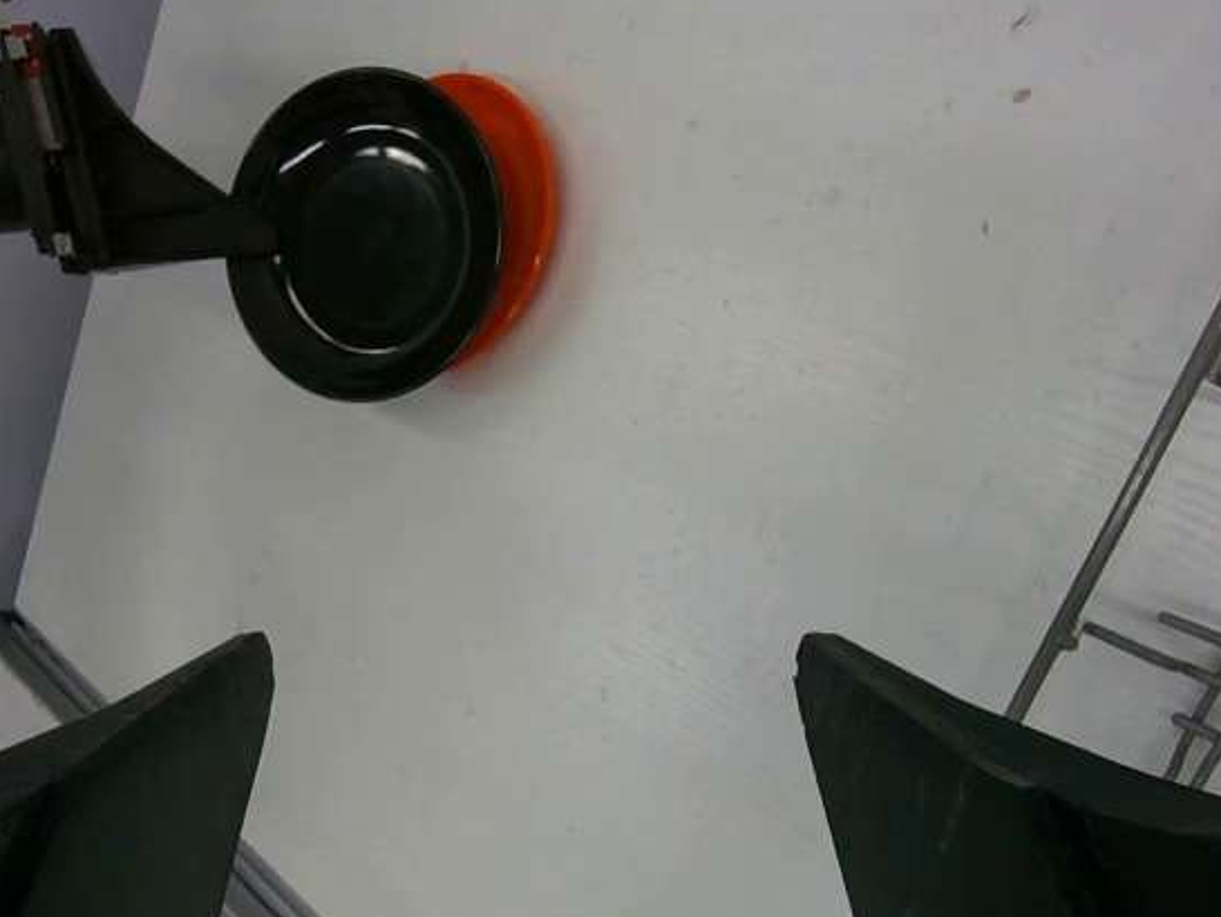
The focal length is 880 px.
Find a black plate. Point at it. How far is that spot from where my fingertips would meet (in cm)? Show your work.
Where the fingertips would meet: at (529, 658), depth ≈ 14.9 cm
Black plate: at (367, 173), depth ≈ 44.4 cm
Ahead = object depth − fingertip depth = 44.4 − 14.9 = 29.5 cm
Right of the fingertips ≈ -8.6 cm
Down from the fingertips ≈ -19.9 cm
Distance = √(ahead² + right² + down²) = √(29.5² + (-8.6)² + (-19.9)²) = 36.6 cm
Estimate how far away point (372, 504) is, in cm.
47.7
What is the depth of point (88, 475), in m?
0.638
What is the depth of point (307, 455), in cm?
50.7
